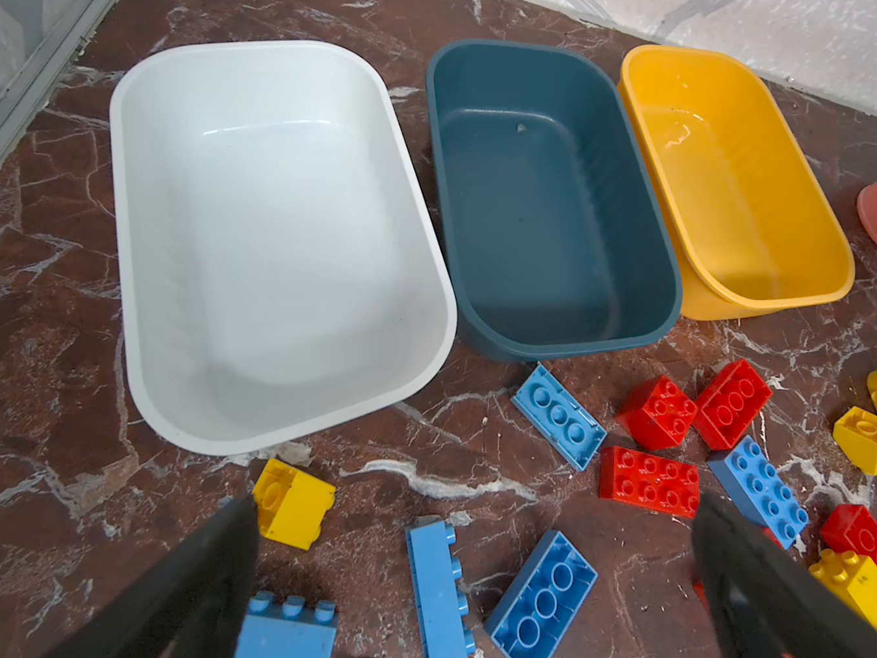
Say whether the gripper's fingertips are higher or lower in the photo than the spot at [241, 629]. higher
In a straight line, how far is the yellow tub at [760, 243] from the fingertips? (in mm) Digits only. 436
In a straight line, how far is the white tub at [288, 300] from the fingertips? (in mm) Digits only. 241
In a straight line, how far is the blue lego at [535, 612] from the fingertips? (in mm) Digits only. 198
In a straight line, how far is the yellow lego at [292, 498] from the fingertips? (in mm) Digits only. 178
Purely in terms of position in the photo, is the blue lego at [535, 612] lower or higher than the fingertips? lower
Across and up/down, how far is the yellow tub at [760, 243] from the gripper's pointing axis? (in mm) right: 282, down: 77
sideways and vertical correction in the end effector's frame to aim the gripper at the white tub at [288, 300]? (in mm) left: 123, down: 61
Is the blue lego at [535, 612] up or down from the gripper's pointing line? down
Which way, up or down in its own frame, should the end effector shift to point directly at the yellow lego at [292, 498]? down
